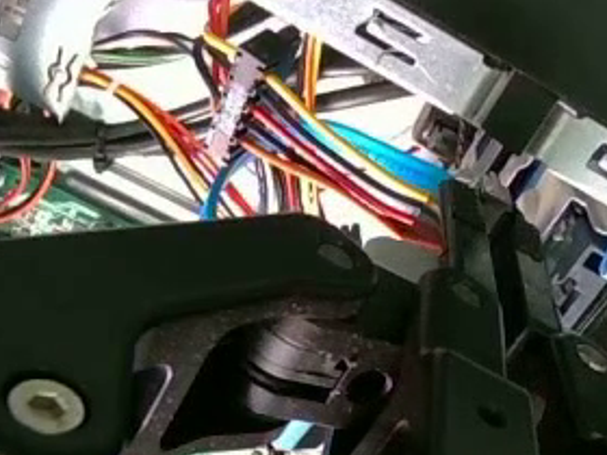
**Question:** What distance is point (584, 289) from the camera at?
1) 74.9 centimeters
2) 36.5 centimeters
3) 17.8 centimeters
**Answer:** 3

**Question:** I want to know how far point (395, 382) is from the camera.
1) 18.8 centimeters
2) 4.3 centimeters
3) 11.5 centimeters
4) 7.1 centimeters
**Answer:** 3

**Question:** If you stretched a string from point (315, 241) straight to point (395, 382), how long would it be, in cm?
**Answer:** 2.2 centimeters.

